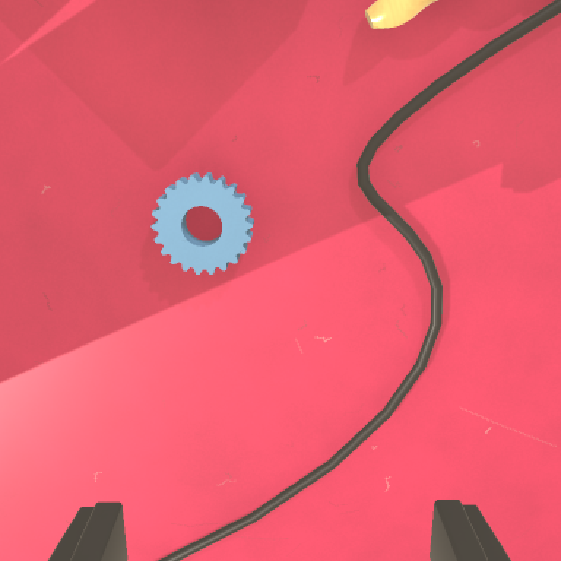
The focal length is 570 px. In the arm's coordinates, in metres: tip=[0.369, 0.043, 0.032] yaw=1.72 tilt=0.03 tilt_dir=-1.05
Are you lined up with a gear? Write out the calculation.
Gear: pixel (196, 247)
Going straight down, the gripper lands at: (286, 327)
Offset right in the image ~ -0.031 m
Offset up in the image ~ 0.032 m
Image right, in the arm's axes = (cos(yaw), sin(yaw)) = (cos(1.72), sin(1.72)) = (-0.149, 0.989)
Image up, in the arm's axes = (-sin(yaw), cos(yaw)) = (-0.989, -0.149)
Move = offset right * image right + offset up * image up = -0.031 * (-0.149, 0.989) + 0.032 * (-0.989, -0.149) = (-0.027, -0.035) m
Target = tip + move = (0.369, 0.043) + (-0.027, -0.035) = (0.342, 0.008) m
Distance to move = sqrt((-0.027)**2 + (-0.035)**2) = 0.044 m
Lined up (within 0.02 m)? 0.044 >= 0.02, so no
